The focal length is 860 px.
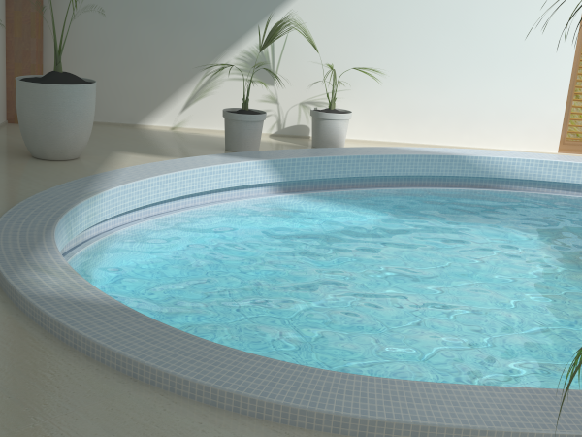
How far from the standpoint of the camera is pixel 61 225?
5.12 metres

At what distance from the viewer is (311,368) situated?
11.0 ft

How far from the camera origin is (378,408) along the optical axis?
308cm

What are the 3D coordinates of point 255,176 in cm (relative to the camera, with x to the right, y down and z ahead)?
(-30, -36, 733)

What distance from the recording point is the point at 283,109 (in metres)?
8.98

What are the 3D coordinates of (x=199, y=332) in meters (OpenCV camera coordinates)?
(-0.48, 0.60, 4.46)

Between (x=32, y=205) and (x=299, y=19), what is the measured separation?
14.1 feet

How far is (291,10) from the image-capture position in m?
8.73

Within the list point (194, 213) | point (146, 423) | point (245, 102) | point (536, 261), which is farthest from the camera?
point (245, 102)

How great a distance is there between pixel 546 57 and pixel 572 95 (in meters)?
0.58

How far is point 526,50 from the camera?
8.93 metres

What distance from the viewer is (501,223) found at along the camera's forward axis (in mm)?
7252

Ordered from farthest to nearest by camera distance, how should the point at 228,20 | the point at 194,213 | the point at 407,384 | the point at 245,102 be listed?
the point at 228,20 → the point at 245,102 → the point at 194,213 → the point at 407,384

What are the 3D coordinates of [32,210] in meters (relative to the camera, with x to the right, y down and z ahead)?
(-1.60, -0.05, 5.22)

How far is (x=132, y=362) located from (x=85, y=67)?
6.07 metres

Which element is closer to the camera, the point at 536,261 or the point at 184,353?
the point at 184,353

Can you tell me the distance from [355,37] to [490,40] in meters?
1.36

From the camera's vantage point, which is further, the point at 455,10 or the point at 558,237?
the point at 455,10

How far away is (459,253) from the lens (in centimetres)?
629

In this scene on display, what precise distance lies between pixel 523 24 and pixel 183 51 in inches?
135

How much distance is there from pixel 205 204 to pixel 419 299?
2391mm

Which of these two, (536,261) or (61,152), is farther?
(61,152)

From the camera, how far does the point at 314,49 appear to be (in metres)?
8.84
